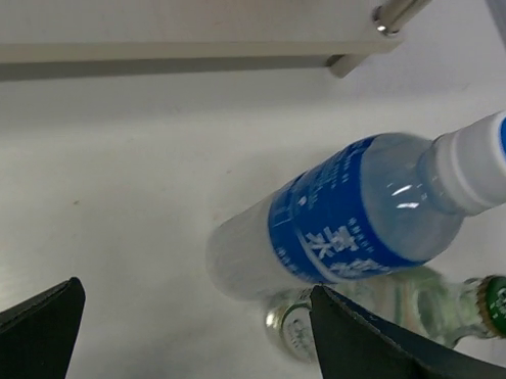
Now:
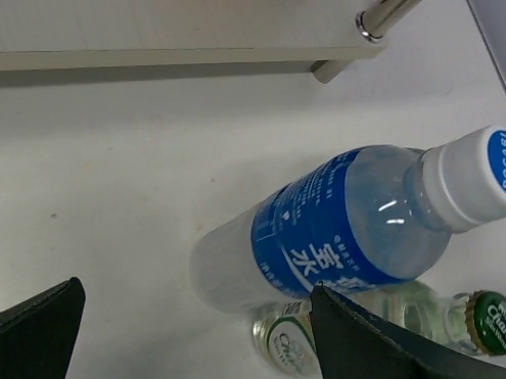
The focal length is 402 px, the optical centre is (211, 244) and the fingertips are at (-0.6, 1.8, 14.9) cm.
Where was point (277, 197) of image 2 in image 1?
[294, 184]
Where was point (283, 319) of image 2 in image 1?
[297, 305]
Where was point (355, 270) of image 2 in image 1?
[369, 252]
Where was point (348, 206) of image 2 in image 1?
[362, 191]
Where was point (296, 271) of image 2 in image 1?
[312, 255]
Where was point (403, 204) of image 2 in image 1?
[416, 189]
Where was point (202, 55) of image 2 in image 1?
[220, 49]
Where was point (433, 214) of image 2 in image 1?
[446, 197]
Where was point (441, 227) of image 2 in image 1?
[453, 210]
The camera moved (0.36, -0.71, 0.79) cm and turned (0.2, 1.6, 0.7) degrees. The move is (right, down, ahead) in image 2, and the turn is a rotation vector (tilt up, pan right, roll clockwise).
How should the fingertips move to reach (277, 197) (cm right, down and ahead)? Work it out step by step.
In image 1: (294, 184)
Lens distortion: small
Corrected for the turn = (294, 184) rotated by (-0.2, -1.6, -0.7) degrees = (282, 185)
Shift in y = 185 - 197 = -12 px
Pixels from centre = 185 - 244 = -59 px
Depth = (focal length * move down - pixels from centre * move ahead) / shift = (402 * (-0.71) - (-59) * 0.79) / (-12) = (-285.42 - (-46.61)) / (-12) = -238.81 / (-12) = 19.9 cm
Right of the camera = (x - centre x) * depth / focal length = (277 - 211) * 19.9 / 402 = 3.3 cm
Down from the camera = (y - centre y) * depth / focal length = (197 - 244) * 19.9 / 402 = -2.3 cm
Offset = (right, down, depth) - fingertips = (3.3, -2.3, 19.9) - (-0.6, 1.8, 14.9) = (3.9, -4.1, 5.0) cm
If I closed now, would that point be between the fingertips? no
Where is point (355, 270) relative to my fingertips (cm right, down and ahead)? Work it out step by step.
In image 1: (369, 252)
Lens distortion: small
Corrected for the turn = (369, 252) rotated by (-0.2, -1.6, -0.7) degrees = (356, 251)
Shift in y = 251 - 270 = -19 px
Pixels from centre = 251 - 244 = 7 px
Depth = (focal length * move down - pixels from centre * move ahead) / shift = (402 * (-0.71) - 7 * 0.79) / (-19) = (-285.42 - 5.53) / (-19) = -290.95 / (-19) = 15.3 cm
Right of the camera = (x - centre x) * depth / focal length = (355 - 211) * 15.3 / 402 = 5.5 cm
Down from the camera = (y - centre y) * depth / focal length = (270 - 244) * 15.3 / 402 = 1.0 cm
Offset = (right, down, depth) - fingertips = (5.5, 1.0, 15.3) - (-0.6, 1.8, 14.9) = (6.1, -0.8, 0.4) cm
If I closed now, would that point be between the fingertips? no
